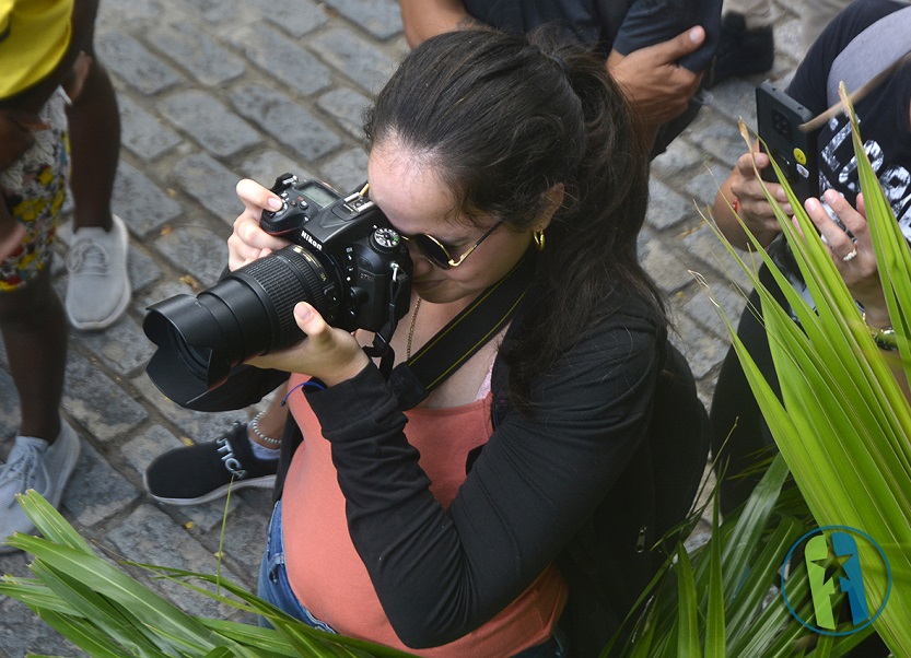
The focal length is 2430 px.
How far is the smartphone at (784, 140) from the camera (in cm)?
346.0
